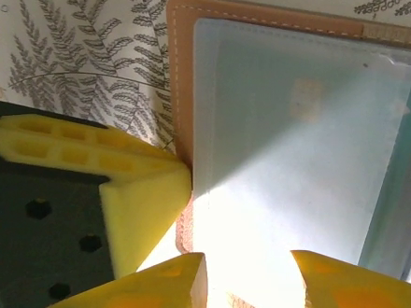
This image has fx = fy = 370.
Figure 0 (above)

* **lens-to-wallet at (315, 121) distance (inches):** 4
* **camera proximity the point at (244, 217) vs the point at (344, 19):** point at (344, 19)
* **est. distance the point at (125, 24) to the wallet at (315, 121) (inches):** 3
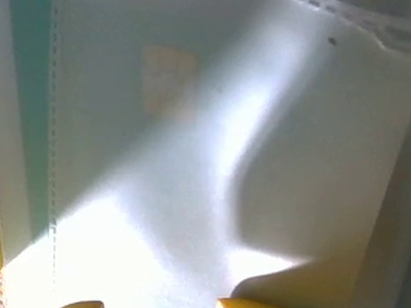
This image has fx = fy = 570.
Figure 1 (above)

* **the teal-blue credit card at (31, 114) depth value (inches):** 4
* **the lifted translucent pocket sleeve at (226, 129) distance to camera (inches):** 3
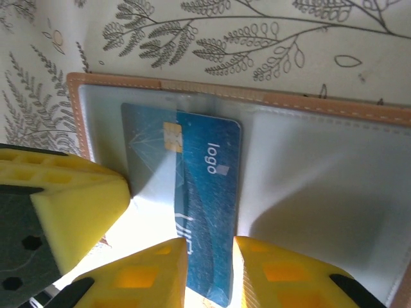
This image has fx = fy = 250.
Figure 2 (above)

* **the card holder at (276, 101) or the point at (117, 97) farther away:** point at (117, 97)
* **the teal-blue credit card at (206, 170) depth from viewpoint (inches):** 4
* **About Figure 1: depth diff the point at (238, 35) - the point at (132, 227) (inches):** -1
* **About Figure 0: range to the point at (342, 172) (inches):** 4
